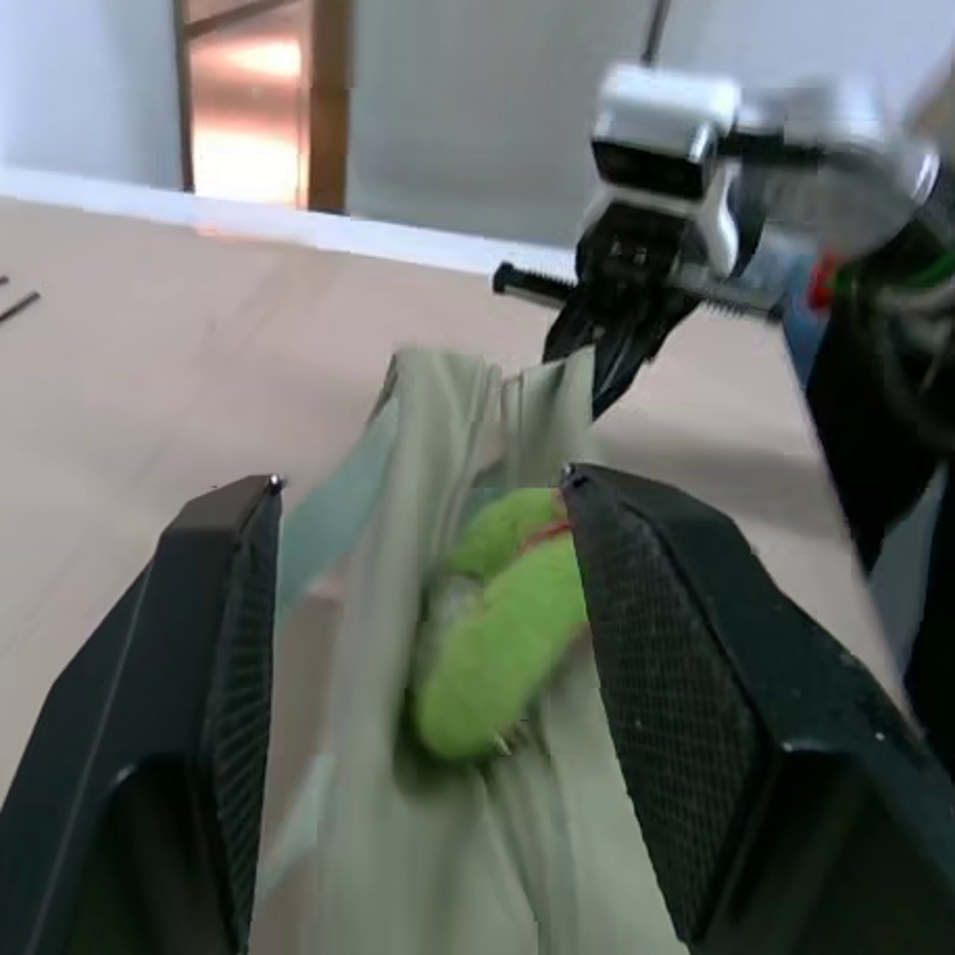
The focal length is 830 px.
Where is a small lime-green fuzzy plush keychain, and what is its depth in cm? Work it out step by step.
Pixel: (505, 616)
Edges: (436, 583), (557, 664)
Apparent size = sqrt((557 - 436)**2 + (664 - 583)**2) = 146 px
Physical size ~ 4.4 cm
Depth = focal length * physical size / apparent size = 830 * 4.4 / 146 = 25.0 cm
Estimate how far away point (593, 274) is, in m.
0.33
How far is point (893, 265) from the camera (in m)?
0.36
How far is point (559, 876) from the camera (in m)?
0.27
